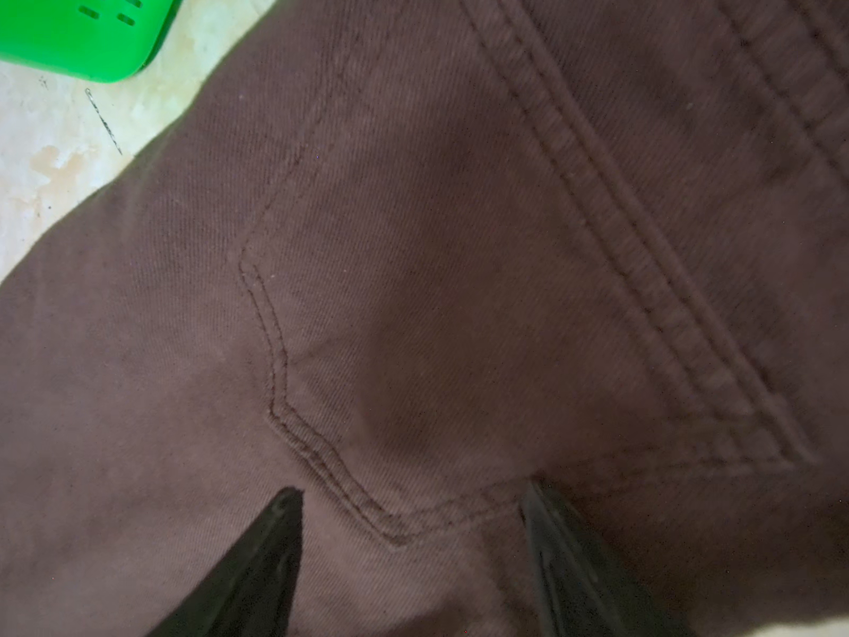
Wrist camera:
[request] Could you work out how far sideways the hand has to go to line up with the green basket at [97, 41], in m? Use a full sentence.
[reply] The side offset from the fingertips to the green basket at [97, 41] works out to 0.127 m to the left.
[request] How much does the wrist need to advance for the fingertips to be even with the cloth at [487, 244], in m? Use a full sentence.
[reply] The forward distance from the fingertips along the approach axis to the cloth at [487, 244] is 0.034 m.
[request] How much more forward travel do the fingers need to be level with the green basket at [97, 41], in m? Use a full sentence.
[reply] The approach-axis offset between the TCP and the green basket at [97, 41] is 0.110 m.
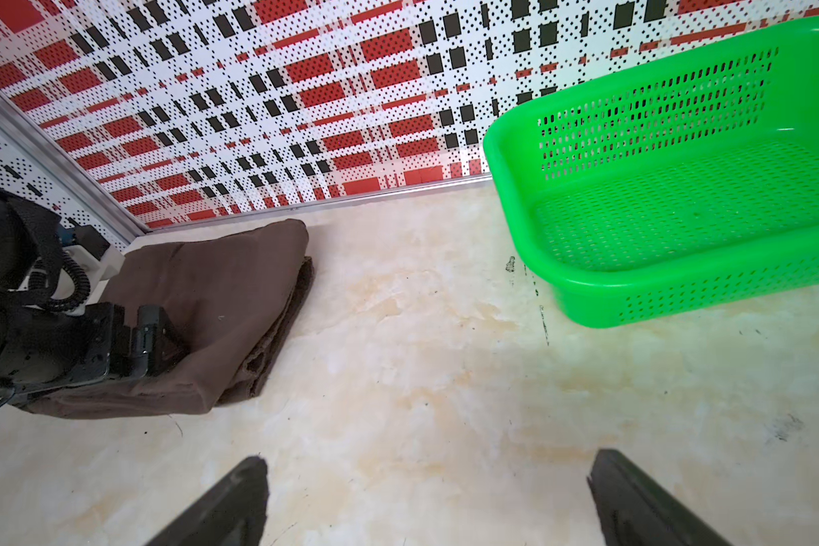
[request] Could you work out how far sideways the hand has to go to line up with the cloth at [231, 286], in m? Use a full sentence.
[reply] The side offset from the fingertips to the cloth at [231, 286] works out to 0.254 m to the left.
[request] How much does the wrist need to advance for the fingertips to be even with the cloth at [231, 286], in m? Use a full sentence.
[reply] The forward distance from the fingertips along the approach axis to the cloth at [231, 286] is 0.327 m.
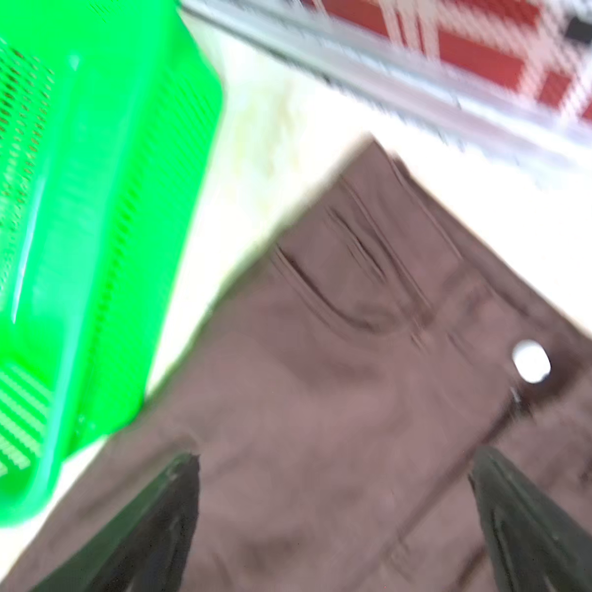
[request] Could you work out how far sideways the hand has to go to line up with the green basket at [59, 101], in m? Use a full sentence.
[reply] The side offset from the fingertips to the green basket at [59, 101] works out to 0.284 m to the left.
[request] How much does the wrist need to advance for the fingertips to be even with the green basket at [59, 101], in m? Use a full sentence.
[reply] The forward distance from the fingertips along the approach axis to the green basket at [59, 101] is 0.320 m.
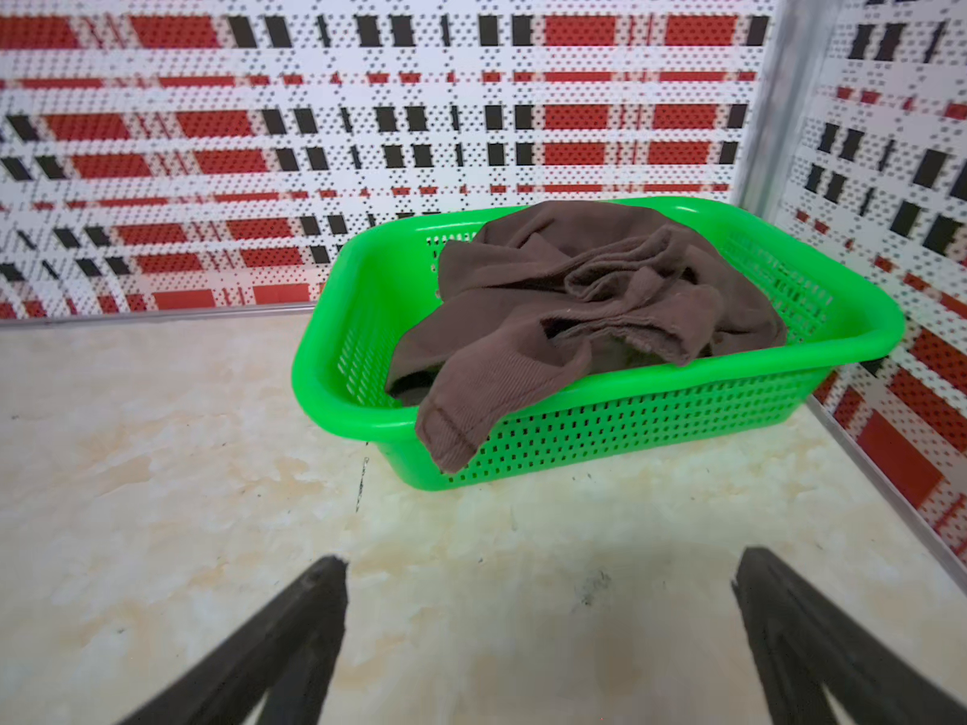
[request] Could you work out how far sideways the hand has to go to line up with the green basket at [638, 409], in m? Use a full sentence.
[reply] The side offset from the fingertips to the green basket at [638, 409] works out to 0.061 m to the right.
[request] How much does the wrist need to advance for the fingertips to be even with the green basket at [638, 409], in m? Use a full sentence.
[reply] The forward distance from the fingertips along the approach axis to the green basket at [638, 409] is 0.150 m.
